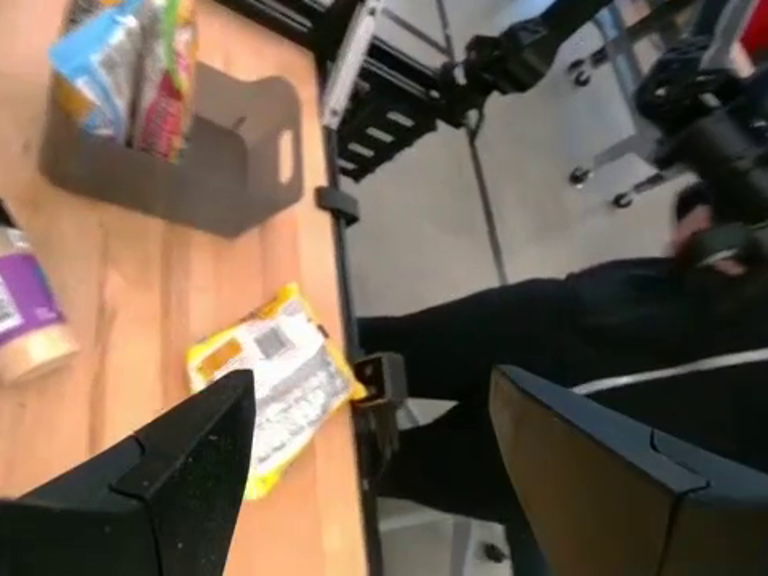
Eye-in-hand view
(1) to get to the chip bag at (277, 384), which way does the gripper go and how far on each axis
A) right 0.04 meters, up 0.15 meters, forward 0.26 meters
B) right 0.04 meters, down 0.15 meters, forward 0.26 meters
C) left 0.04 meters, down 0.15 meters, forward 0.26 meters
D) left 0.04 meters, up 0.15 meters, forward 0.26 meters
Solution: C
(2) what sideways move puts the gripper in line with the jar?
A) left 0.19 meters
B) right 0.19 meters
Solution: A
(3) how far ahead of the gripper tips is the jar along its axis
A) 0.09 meters
B) 0.18 meters
Solution: B
